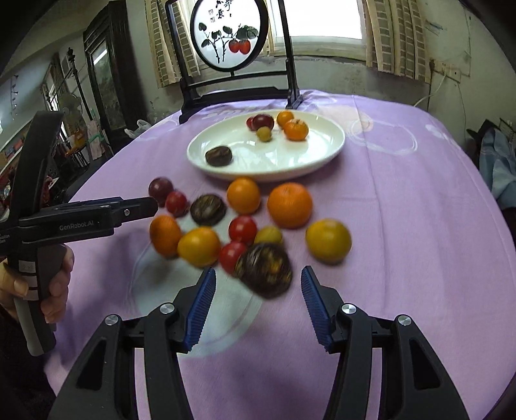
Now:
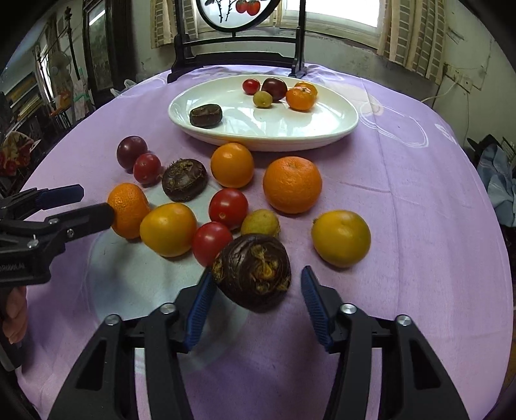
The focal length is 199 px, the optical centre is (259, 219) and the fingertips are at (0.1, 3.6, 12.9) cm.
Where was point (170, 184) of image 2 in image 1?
[196, 215]
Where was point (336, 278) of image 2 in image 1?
[328, 273]
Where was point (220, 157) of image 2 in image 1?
[233, 191]
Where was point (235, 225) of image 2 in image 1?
[249, 242]
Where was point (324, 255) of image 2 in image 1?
[316, 254]
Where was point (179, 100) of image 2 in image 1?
[194, 144]
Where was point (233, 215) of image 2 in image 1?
[247, 234]
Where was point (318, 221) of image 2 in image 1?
[309, 230]
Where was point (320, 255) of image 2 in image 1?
[314, 256]
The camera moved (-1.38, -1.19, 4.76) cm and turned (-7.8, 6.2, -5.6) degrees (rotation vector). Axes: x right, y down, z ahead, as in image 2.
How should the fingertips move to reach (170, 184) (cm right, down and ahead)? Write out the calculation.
In image 1: (196, 215)
Lens distortion: small
Without the rotation = (196, 215) rotated by (7.8, -6.2, 5.6) degrees = (172, 179)
Parallax in y = 179 - 184 = -5 px, too small to triangulate
Depth by eye ≈ 15.8 cm
Right of the camera ≈ -7.7 cm
Down from the camera ≈ -3.0 cm
Offset = (right, down, depth) - fingertips = (-7.7, -3.0, 15.8) - (0.1, 3.6, 12.9) = (-7.8, -6.6, 2.9) cm
If I closed now, would that point be between the fingertips? no
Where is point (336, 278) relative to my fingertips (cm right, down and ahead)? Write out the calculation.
In image 1: (328, 273)
Lens distortion: small
Without the rotation = (328, 273) rotated by (7.8, -6.2, 5.6) degrees = (299, 249)
Parallax in x = 299 - 336 = -37 px
Pixels from centre = 299 - 259 = 40 px
Depth = (focal length * move right - pixels from centre * move ahead) / parallax = (199 * (-1.38) - 40 * 4.76) / (-37) = (-274.62 - 190.4) / (-37) = -465.02 / (-37) = 12.6 cm
Right of the camera ≈ 5.3 cm
Down from the camera ≈ 4.0 cm
Offset = (right, down, depth) - fingertips = (5.3, 4.0, 12.6) - (0.1, 3.6, 12.9) = (5.2, 0.4, -0.3) cm
If I closed now, would that point be between the fingertips? no
